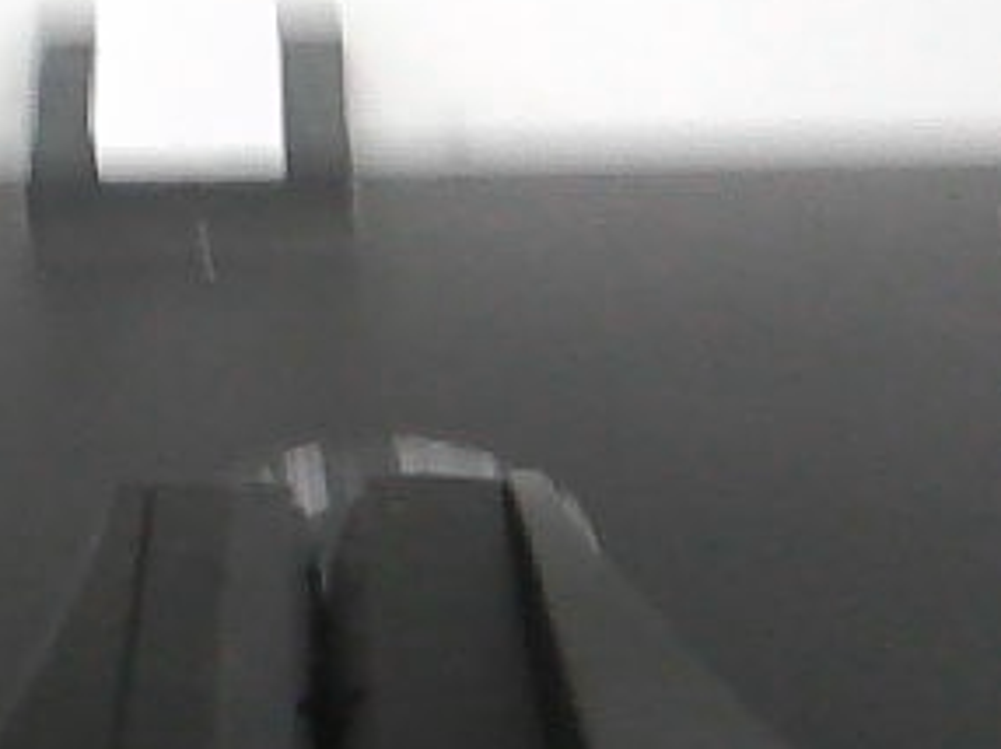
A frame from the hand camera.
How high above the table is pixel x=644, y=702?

0.204 meters

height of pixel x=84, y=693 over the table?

0.202 meters

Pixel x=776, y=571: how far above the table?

0.000 meters

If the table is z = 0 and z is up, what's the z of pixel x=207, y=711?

0.202 meters

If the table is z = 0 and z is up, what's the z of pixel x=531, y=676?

0.200 meters

